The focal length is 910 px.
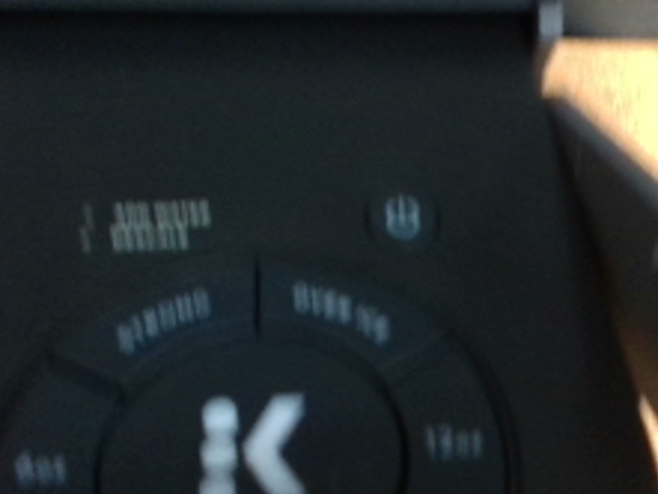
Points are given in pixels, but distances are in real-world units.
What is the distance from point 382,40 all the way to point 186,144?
40 millimetres

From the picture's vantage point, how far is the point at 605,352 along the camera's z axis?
13.6 cm

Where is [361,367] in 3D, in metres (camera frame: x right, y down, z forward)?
(0.005, 0.018, 0.133)

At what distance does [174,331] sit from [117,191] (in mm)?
26

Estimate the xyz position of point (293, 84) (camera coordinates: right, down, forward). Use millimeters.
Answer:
(-6, -28, 156)

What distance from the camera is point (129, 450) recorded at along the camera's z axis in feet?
0.420

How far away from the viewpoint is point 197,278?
0.454ft

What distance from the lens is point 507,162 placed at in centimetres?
15.0

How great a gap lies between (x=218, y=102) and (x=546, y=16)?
6.1 cm

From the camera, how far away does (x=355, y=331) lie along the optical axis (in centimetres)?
13.5

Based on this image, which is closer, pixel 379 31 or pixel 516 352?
pixel 516 352

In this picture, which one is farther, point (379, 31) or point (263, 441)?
point (379, 31)

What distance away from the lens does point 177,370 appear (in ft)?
0.434

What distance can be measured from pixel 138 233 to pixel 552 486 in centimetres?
7.2

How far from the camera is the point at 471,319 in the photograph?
0.450 ft

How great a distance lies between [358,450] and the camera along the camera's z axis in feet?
0.420

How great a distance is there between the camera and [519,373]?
0.134 metres

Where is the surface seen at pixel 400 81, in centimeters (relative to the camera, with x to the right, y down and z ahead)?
(1.2, -2.9, 15.6)

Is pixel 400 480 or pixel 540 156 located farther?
pixel 540 156

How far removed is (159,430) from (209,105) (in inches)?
2.15

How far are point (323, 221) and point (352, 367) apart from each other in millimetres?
24
